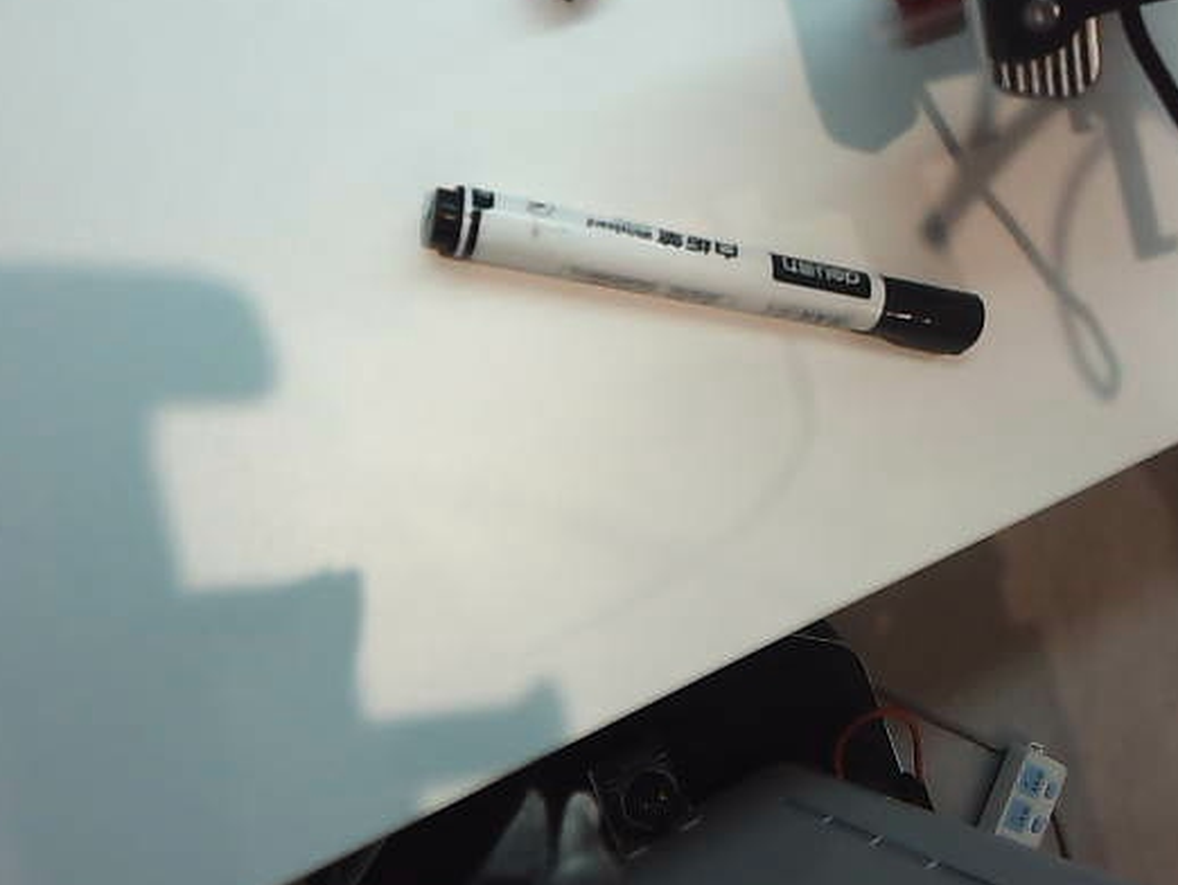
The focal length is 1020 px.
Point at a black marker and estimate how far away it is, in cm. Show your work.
Pixel: (486, 226)
Edge pixels: (698, 301), (710, 237)
Apparent size = √((710 - 698)² + (301 - 237)²) = 65 px
Physical size ≈ 1.5 cm
Depth = focal length · physical size / apparent size = 1020 · 1.5 / 65 = 23.5 cm
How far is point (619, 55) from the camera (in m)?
0.249
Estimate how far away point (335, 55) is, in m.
0.225
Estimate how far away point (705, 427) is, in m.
0.256
